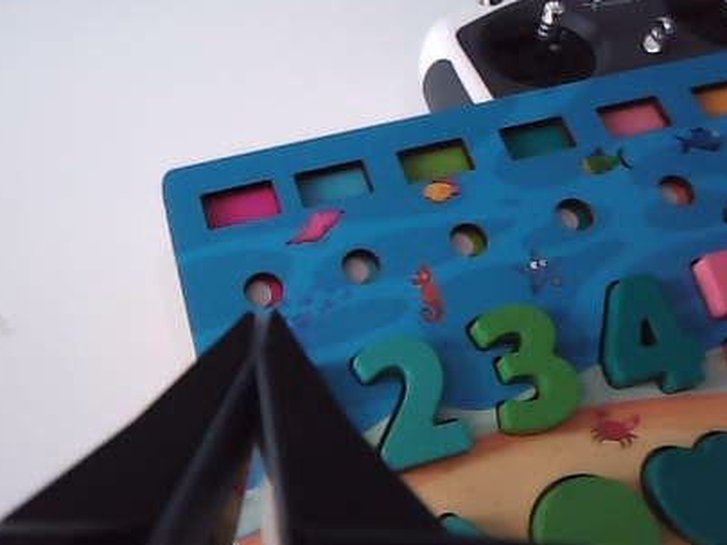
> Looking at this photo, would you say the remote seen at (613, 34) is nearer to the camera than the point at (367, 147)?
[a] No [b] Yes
a
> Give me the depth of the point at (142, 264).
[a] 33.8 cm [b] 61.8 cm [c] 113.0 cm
a
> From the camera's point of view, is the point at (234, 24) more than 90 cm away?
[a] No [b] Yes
a
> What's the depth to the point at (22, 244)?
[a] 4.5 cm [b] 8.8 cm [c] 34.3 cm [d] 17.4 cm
c
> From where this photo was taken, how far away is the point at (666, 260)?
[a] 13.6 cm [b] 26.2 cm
b
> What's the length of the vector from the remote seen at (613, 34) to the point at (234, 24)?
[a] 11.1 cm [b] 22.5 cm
b
